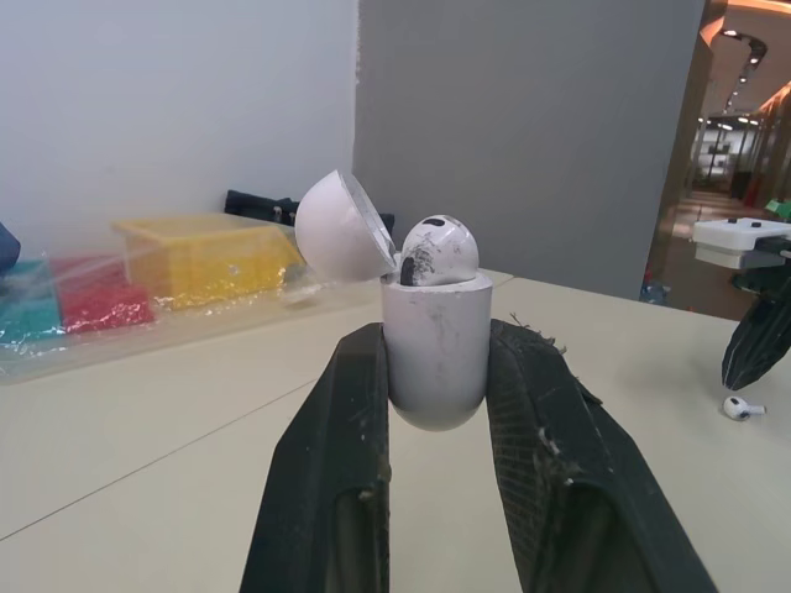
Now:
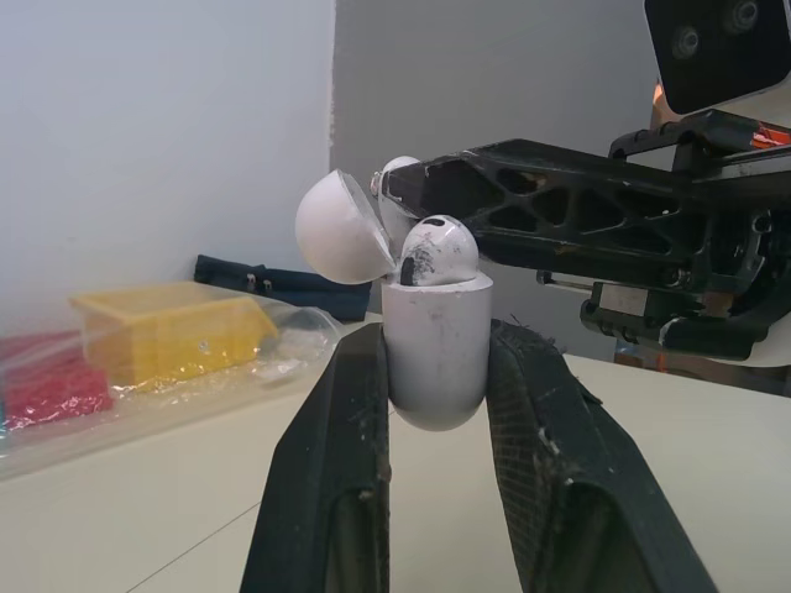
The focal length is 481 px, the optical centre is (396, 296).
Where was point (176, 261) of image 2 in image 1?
[208, 188]
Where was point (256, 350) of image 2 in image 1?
[281, 271]
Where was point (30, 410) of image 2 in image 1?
[84, 312]
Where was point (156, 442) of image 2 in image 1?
[192, 347]
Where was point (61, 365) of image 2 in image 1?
[108, 276]
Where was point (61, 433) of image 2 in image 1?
[110, 334]
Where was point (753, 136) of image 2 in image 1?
moved
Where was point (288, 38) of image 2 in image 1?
out of view
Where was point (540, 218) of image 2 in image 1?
moved
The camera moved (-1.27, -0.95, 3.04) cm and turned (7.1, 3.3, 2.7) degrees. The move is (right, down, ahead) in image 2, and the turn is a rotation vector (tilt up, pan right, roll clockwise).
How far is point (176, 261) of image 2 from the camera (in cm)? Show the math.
Match in image 1: (208, 188)
Lens distortion: small
Without the rotation = (208, 188) rotated by (-7.1, -3.3, -2.7) degrees = (176, 257)
Shift in y = 257 − 261 = -4 px, too small to triangulate
Depth by eye ≈ 70.7 cm
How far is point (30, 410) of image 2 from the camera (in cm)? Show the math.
Match in image 1: (84, 312)
Lens distortion: small
Without the rotation = (84, 312) rotated by (-7.1, -3.3, -2.7) degrees = (41, 390)
Shift in y = 390 − 410 = -20 px
Pixels from centre = 390 − 296 = 94 px
Depth = (focal length × move down − pixels from centre × move ahead) ÷ shift = (481 × (-0.95) − 94 × 3.04) ÷ (-20) = (-456.95 − 285.76) ÷ (-20) = -742.71 ÷ (-20) = 37.1 cm
